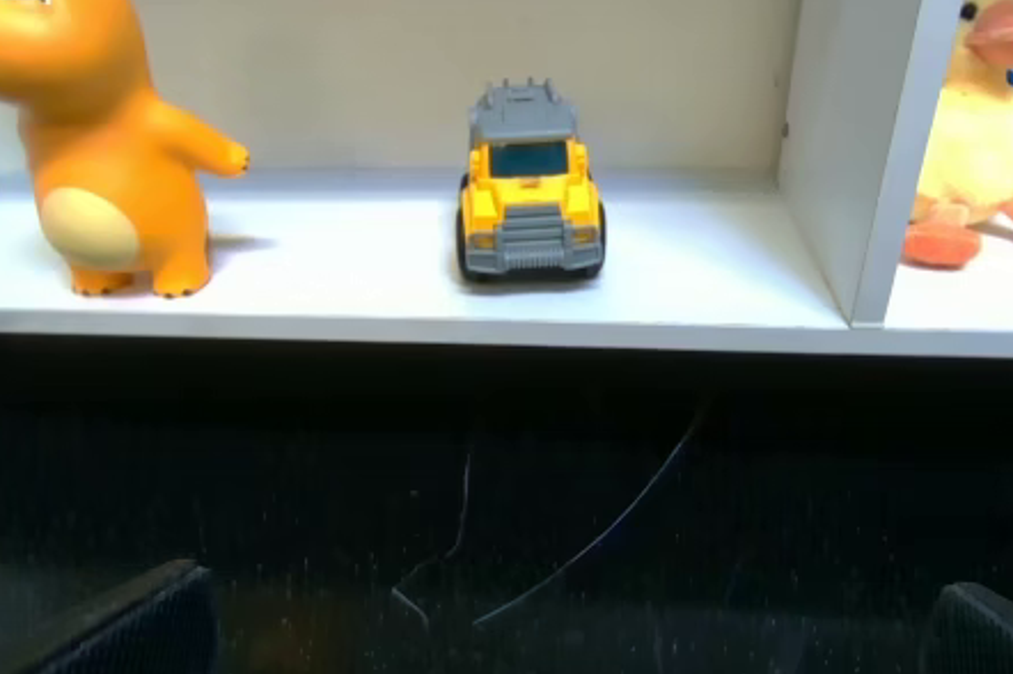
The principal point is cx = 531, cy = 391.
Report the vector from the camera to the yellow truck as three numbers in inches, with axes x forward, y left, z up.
11.8, 0.0, 3.3
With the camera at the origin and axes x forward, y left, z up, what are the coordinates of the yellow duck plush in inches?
12.7, -7.8, 4.6
